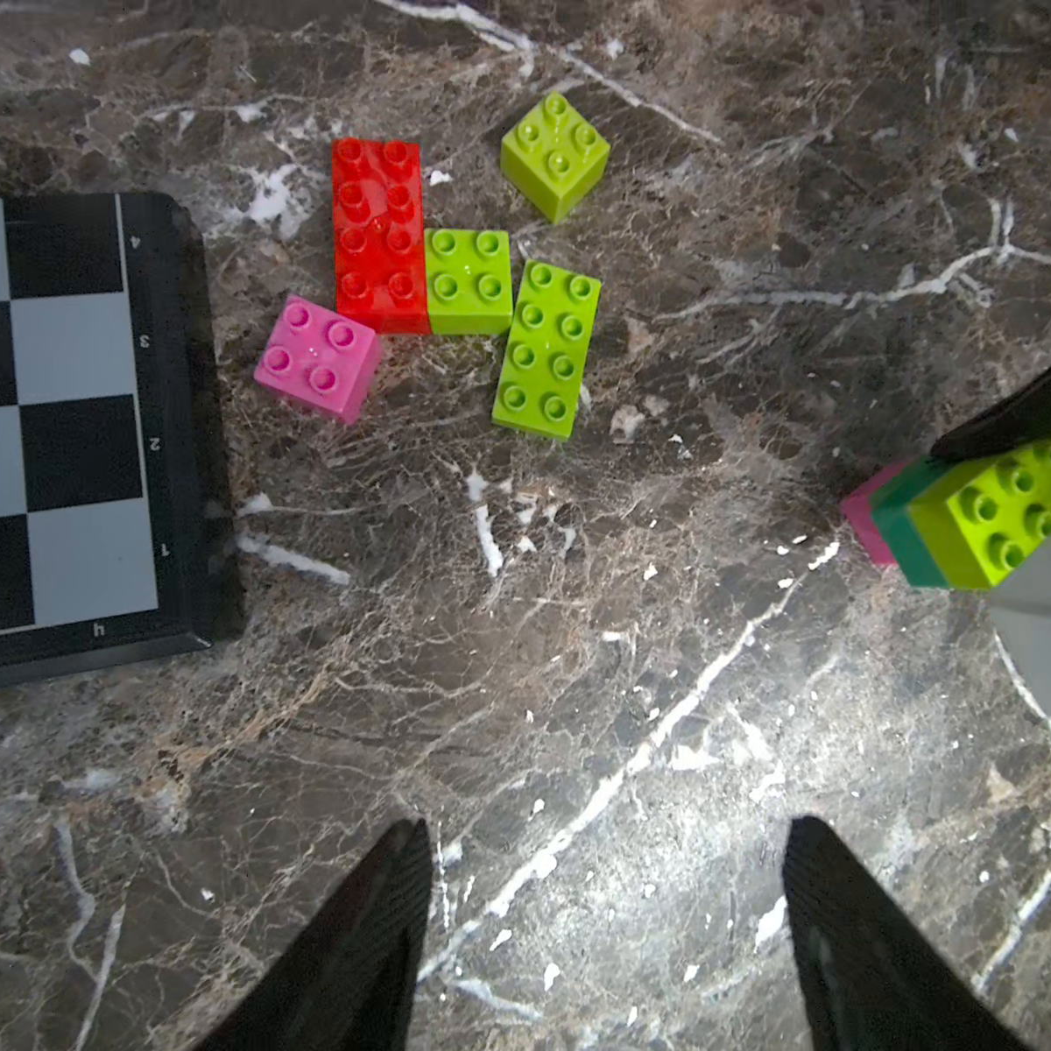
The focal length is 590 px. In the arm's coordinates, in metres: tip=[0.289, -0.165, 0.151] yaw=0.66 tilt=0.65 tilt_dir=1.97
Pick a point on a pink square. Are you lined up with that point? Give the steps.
Pink square: pixel (314, 356)
Where the gripper would land, going straight down: (530, 707)
Offset right in the image: about -0.080 m
Offset up in the image: about 0.118 m
Image right, in the arm's axes = (cos(yaw), sin(yaw)) = (cos(0.66), sin(0.66)) = (0.790, 0.613)
Image up, in the arm's axes = (-sin(yaw), cos(yaw)) = (-0.613, 0.790)
Move = offset right * image right + offset up * image up = -0.080 * (0.790, 0.613) + 0.118 * (-0.613, 0.790) = (-0.136, 0.044) m
Goal = tip + move = (0.289, -0.165) + (-0.136, 0.044) = (0.153, -0.121) m
Distance to move = sqrt((-0.136)^2 + 0.044^2) = 0.143 m
Lined up (within 0.02 m)? 0.143 >= 0.02, so no
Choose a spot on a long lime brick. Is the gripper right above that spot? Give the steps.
Long lime brick: pixel (545, 387)
Where the gripper would land, going straight down: (530, 707)
Offset right in the image: about 0.003 m
Offset up in the image: about 0.117 m
Image right, in the arm's axes = (cos(yaw), sin(yaw)) = (cos(0.66), sin(0.66)) = (0.790, 0.613)
Image up, in the arm's axes = (-sin(yaw), cos(yaw)) = (-0.613, 0.790)
Move = offset right * image right + offset up * image up = 0.003 * (0.790, 0.613) + 0.117 * (-0.613, 0.790) = (-0.069, 0.094) m
Goal = tip + move = (0.289, -0.165) + (-0.069, 0.094) = (0.220, -0.071) m
Distance to move = sqrt((-0.069)^2 + 0.094^2) = 0.117 m
Lined up (within 0.02 m)? 0.117 >= 0.02, so no
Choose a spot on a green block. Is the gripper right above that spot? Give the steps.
Green block: pixel (991, 518)
Where the gripper would land, going straight down: (530, 707)
Offset right in the image: about 0.136 m
Offset up in the image: about 0.061 m
Image right, in the arm's axes = (cos(yaw), sin(yaw)) = (cos(0.66), sin(0.66)) = (0.790, 0.613)
Image up, in the arm's axes = (-sin(yaw), cos(yaw)) = (-0.613, 0.790)
Move = offset right * image right + offset up * image up = 0.136 * (0.790, 0.613) + 0.061 * (-0.613, 0.790) = (0.070, 0.132) m
Goal = tip + move = (0.289, -0.165) + (0.070, 0.132) = (0.359, -0.033) m
Distance to move = sqrt(0.070^2 + 0.132^2) = 0.149 m
Lined up (within 0.02 m)? 0.149 >= 0.02, so no
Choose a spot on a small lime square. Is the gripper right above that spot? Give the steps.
Small lime square: pixel (468, 280)
Where the gripper would land, going straight down: (530, 707)
Offset right in the image: about -0.027 m
Offset up in the image: about 0.149 m
Image right, in the arm's axes = (cos(yaw), sin(yaw)) = (cos(0.66), sin(0.66)) = (0.790, 0.613)
Image up, in the arm's axes = (-sin(yaw), cos(yaw)) = (-0.613, 0.790)
Move = offset right * image right + offset up * image up = -0.027 * (0.790, 0.613) + 0.149 * (-0.613, 0.790) = (-0.113, 0.101) m
Goal = tip + move = (0.289, -0.165) + (-0.113, 0.101) = (0.176, -0.064) m
Distance to move = sqrt((-0.113)^2 + 0.101^2) = 0.152 m
Lined up (within 0.02 m)? 0.152 >= 0.02, so no
